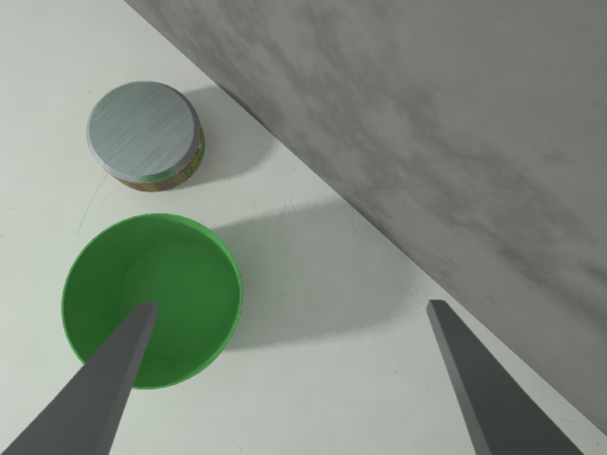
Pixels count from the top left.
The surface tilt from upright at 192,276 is 90 deg.
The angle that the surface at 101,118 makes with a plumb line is 90 deg.
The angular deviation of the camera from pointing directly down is 13 deg.
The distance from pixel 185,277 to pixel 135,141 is 11cm.
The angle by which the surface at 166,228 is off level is 84 deg.
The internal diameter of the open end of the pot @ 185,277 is 10cm.
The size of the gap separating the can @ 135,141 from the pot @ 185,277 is 4cm.
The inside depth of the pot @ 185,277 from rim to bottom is 7cm.
